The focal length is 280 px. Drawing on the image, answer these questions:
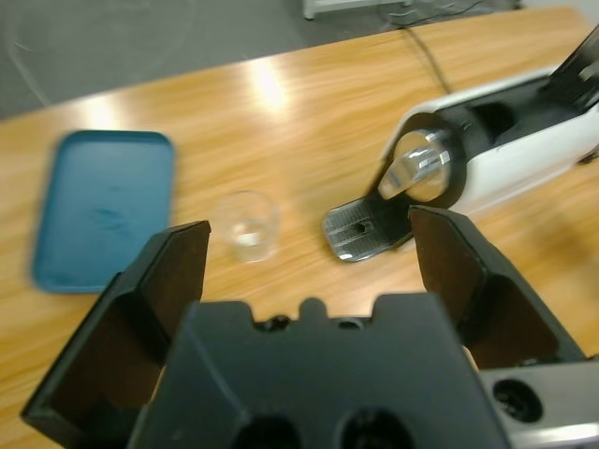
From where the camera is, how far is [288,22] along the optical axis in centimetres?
156.2

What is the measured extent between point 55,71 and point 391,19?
1.853 metres

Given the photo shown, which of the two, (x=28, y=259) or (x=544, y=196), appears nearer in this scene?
(x=28, y=259)

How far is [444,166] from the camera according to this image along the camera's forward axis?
23.5 cm

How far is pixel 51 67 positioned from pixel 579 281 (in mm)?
2079

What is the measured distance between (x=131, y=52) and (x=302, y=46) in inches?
34.55

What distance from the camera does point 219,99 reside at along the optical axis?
0.461 meters

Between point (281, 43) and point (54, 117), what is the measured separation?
1.432m

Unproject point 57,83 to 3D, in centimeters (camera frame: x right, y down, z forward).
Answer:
(-116.9, -74.9, 127.0)

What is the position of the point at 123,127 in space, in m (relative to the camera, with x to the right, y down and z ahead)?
(-0.280, -0.176, 0.424)

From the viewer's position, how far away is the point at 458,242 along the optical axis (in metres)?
0.088

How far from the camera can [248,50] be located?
4.795 ft

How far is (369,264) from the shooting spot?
1.315 feet

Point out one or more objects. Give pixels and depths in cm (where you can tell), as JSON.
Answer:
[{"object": "white machine", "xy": [524, 150], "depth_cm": 22.7}, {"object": "teal tray", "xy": [97, 219], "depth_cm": 37.7}, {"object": "drip plate", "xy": [361, 229], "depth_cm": 39.0}, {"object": "glass", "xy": [245, 225]}]

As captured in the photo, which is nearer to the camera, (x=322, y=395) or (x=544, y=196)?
(x=322, y=395)

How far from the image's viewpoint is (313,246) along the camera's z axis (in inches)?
15.78

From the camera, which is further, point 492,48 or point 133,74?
point 133,74

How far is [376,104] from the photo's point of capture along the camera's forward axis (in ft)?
1.632
